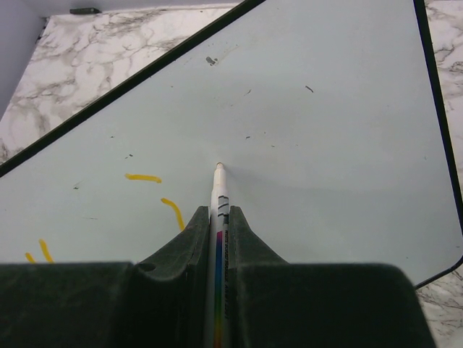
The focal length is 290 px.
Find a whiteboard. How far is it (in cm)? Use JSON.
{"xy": [307, 96], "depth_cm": 16.7}
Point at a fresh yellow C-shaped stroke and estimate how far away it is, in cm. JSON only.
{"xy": [164, 201], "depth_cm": 18.6}
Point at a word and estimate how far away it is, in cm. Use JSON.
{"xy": [42, 243], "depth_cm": 19.0}
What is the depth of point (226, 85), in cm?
15.9
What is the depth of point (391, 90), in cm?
17.2
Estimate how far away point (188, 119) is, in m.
0.165
